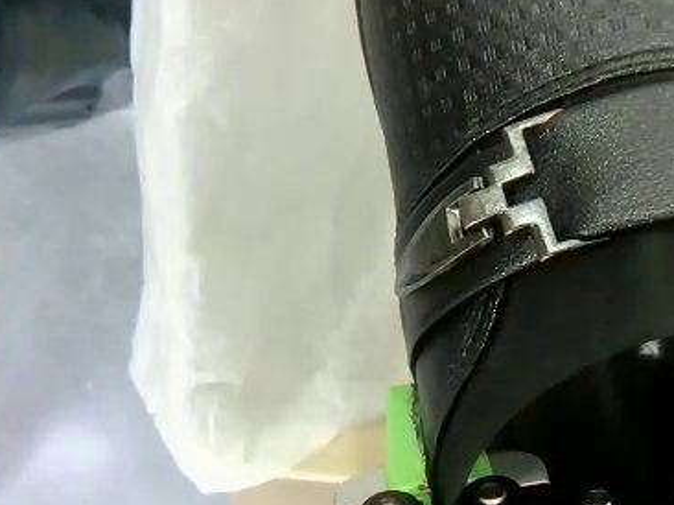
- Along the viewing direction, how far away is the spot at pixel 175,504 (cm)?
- Roughly 151.8cm.
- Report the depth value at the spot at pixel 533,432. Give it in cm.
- Looks like 14.4cm.
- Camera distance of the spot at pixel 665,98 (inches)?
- That's 3.6in.
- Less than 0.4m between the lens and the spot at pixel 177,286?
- Yes
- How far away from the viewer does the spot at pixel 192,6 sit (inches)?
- It's 7.6in away.
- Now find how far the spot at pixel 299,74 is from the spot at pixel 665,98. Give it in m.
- About 0.146m, straight-line.
